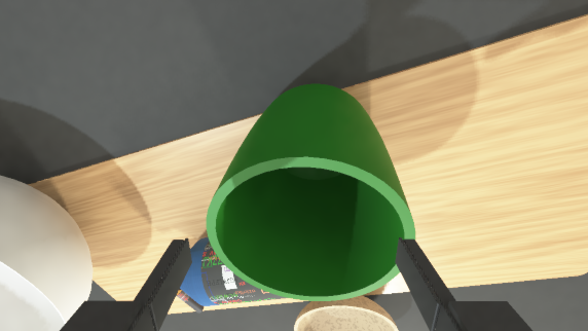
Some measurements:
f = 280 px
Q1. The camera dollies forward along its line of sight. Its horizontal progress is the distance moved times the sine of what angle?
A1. 35°

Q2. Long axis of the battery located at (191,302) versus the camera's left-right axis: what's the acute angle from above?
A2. 59°

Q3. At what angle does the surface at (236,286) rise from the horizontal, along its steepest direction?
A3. 20°

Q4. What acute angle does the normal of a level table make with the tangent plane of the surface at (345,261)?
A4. 1°

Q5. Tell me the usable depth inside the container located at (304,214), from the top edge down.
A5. 10.2 centimetres

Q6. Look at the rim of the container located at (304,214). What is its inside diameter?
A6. 8.9 centimetres

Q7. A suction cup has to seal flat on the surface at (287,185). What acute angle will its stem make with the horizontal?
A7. 7°

